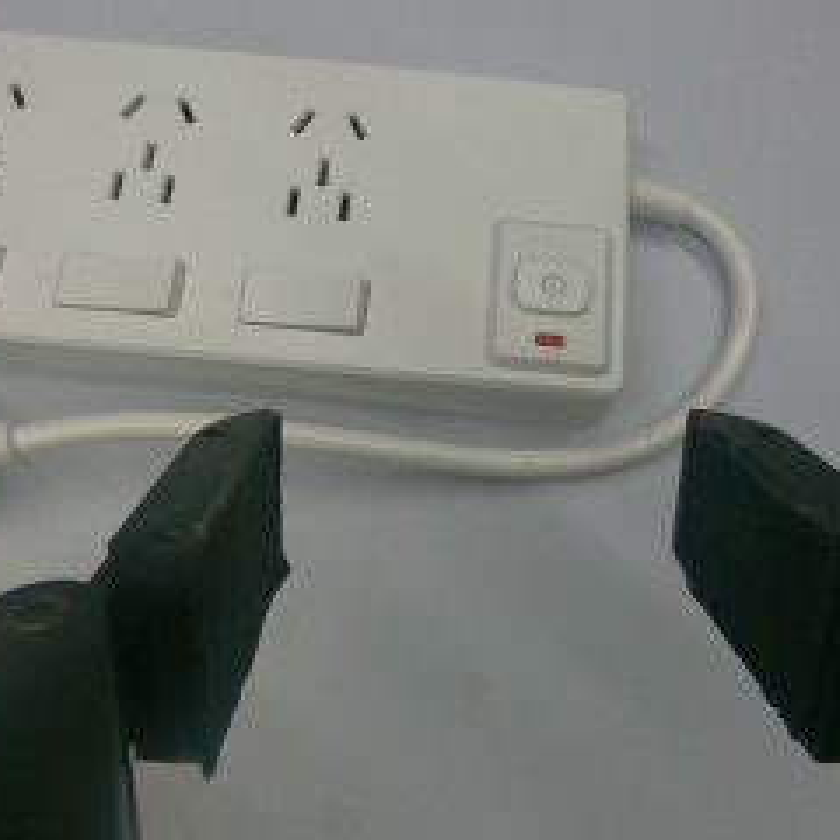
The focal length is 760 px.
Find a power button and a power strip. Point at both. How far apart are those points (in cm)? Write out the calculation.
Power button: pixel (554, 281), depth ≈ 17.9 cm
Power strip: pixel (208, 218), depth ≈ 18.6 cm
Gap in the image plane ≈ 8.5 cm
Depth gap = 18.6 − 17.9 = 0.7 cm
Straight-line distance = √(gap in the image plane² + depth gap²) = √(8.5² + 0.7²) = 8.5 cm
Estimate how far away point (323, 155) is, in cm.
19.1
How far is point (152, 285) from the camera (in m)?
0.179
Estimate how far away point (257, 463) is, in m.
0.088
